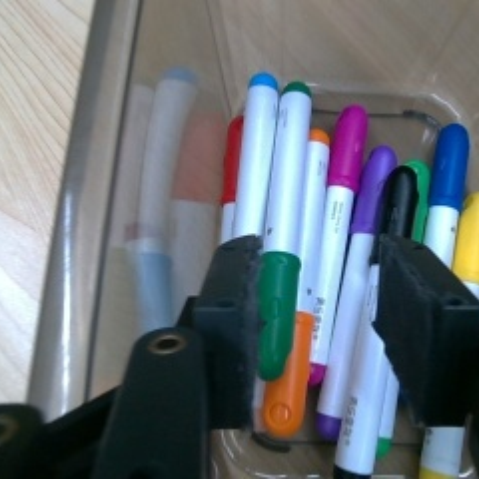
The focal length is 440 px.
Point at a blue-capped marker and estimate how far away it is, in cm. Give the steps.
Position in the image: (452, 142)
Endpoints: (429, 192), (463, 196)
Size in the image = sqrt((463 - 429)**2 + (196 - 192)**2) = 34 px
Physical size ~ 1.6 cm
Depth = focal length * physical size / size in the image = 440 * 1.6 / 34 = 20.7 cm
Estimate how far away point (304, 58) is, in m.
0.224
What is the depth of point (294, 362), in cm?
17.0
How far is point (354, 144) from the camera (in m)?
0.208
